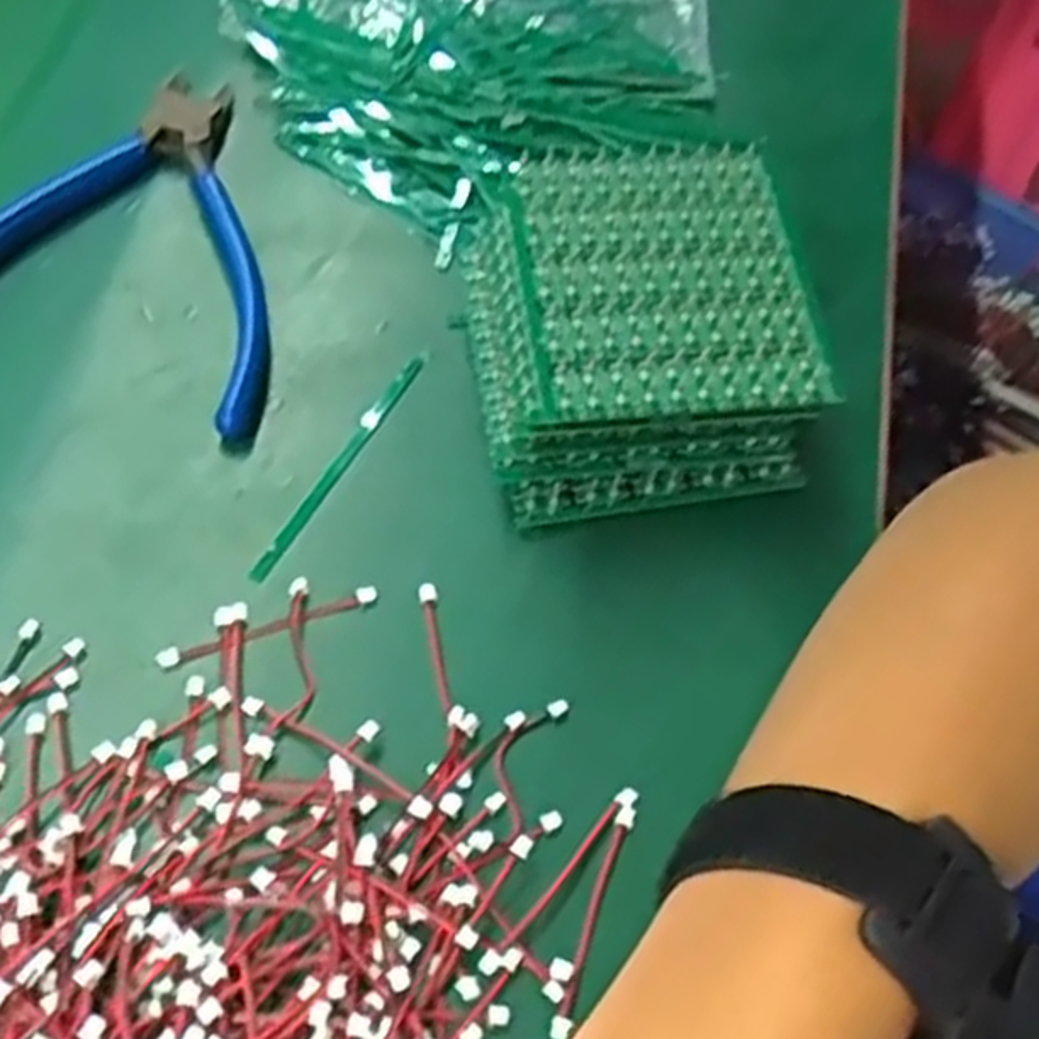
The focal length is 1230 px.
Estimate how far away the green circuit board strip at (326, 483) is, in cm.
35.9
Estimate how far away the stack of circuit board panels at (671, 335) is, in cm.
36.1
